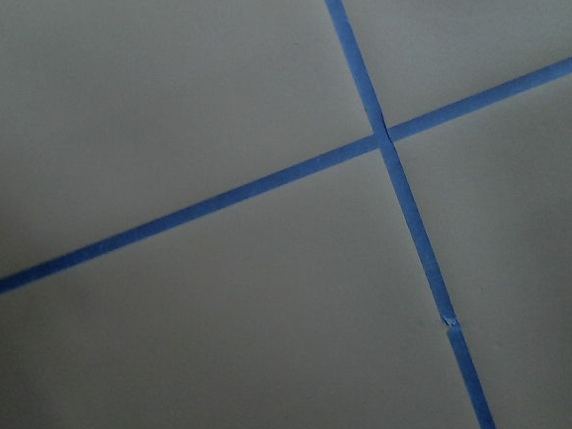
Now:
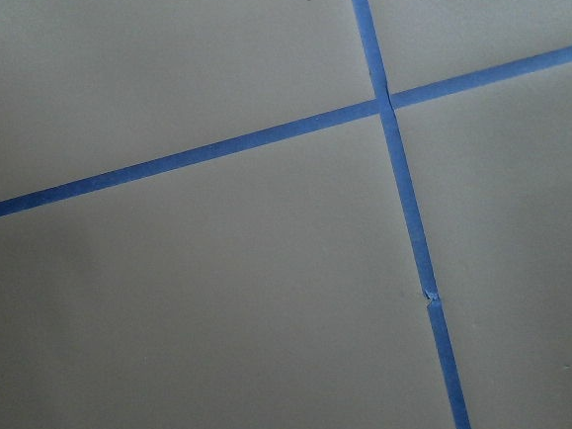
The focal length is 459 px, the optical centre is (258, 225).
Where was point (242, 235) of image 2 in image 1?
[256, 283]
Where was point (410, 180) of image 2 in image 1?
[417, 210]
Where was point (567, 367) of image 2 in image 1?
out of view
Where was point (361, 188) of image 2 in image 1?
[369, 223]
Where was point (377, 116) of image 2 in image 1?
[377, 150]
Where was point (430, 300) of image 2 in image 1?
[449, 326]
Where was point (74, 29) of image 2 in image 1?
[64, 95]
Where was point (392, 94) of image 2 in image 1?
[390, 127]
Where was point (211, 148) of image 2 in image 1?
[215, 200]
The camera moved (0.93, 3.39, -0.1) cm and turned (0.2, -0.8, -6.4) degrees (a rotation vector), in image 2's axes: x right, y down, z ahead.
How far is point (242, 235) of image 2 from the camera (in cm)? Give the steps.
In image 1: (256, 283)
Lens distortion: small
With the camera's turn undone = (256, 283) rotated by (-0.2, 0.8, 6.4) degrees = (256, 284)
Parallax in y = 284 - 235 = 49 px
Pixels from centre = 284 - 225 = 59 px
Depth = (focal length * move down - pixels from centre * move ahead) / parallax = (459 * 3.39 - 59 * (-0.1)) / 49 = (1556.01 - (-5.9)) / 49 = 1561.91 / 49 = 31.9 cm
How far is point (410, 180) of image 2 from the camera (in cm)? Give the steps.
In image 1: (417, 210)
Lens distortion: small
With the camera's turn undone = (417, 210) rotated by (-0.2, 0.8, 6.4) degrees = (425, 230)
Parallax in y = 230 - 180 = 50 px
Pixels from centre = 230 - 225 = 5 px
Depth = (focal length * move down - pixels from centre * move ahead) / parallax = (459 * 3.39 - 5 * (-0.1)) / 50 = (1556.01 - (-0.5)) / 50 = 1556.51 / 50 = 31.1 cm
